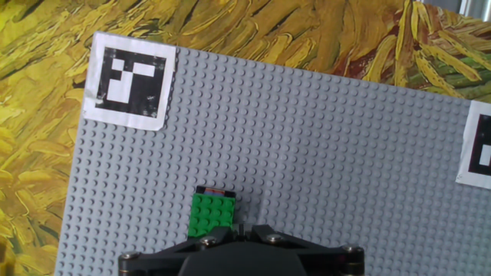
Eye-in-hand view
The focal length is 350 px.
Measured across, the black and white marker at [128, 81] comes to 6.7 cm.
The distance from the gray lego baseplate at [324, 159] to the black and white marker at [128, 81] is 17.4 cm.
